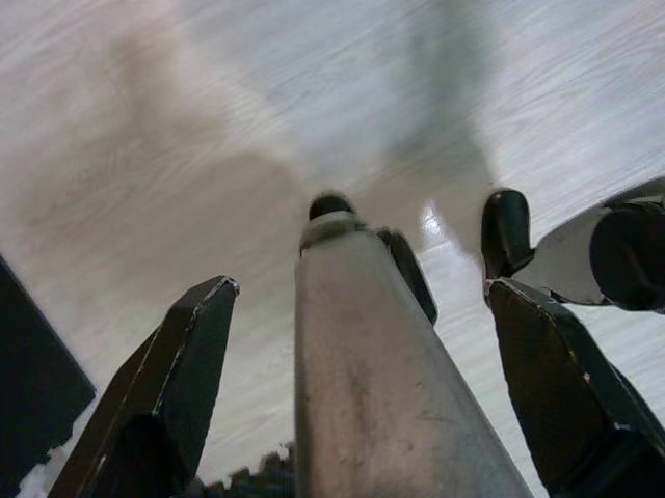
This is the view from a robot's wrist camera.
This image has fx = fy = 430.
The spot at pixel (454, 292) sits 64 centimetres from the camera.
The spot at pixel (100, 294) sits 64 centimetres from the camera.
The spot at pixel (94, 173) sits 59 centimetres from the camera.
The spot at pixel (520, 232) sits 58 centimetres from the camera.
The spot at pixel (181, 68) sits 57 centimetres from the camera.
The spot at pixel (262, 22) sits 55 centimetres from the camera.
